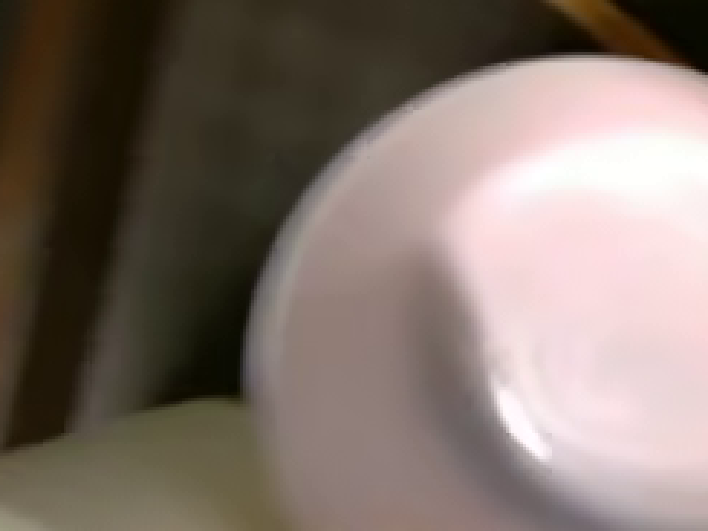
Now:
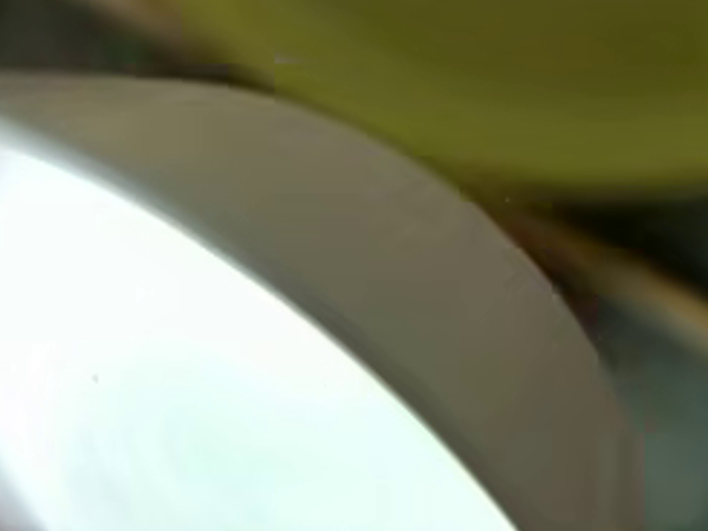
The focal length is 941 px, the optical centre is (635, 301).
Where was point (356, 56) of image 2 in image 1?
out of view
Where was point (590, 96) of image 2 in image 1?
out of view
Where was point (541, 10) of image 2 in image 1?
out of view
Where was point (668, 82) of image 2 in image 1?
out of view
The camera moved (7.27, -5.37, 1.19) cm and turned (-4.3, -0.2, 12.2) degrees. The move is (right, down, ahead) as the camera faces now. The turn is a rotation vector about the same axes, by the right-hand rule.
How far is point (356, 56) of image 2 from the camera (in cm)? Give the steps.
In image 1: out of view, so can't triangulate
Depth by eye ≈ 16.2 cm
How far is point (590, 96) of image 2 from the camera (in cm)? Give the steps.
In image 1: out of view, so can't triangulate
Depth by eye ≈ 16.7 cm
